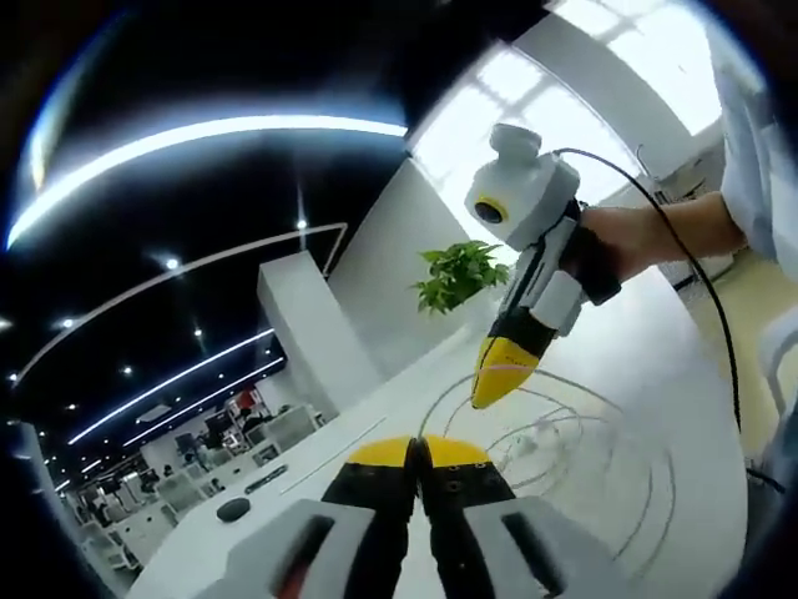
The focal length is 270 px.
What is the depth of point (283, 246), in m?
3.092
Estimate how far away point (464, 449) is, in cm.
9.1
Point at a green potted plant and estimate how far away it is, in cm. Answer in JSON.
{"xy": [461, 268], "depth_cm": 91.5}
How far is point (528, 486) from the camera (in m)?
0.129
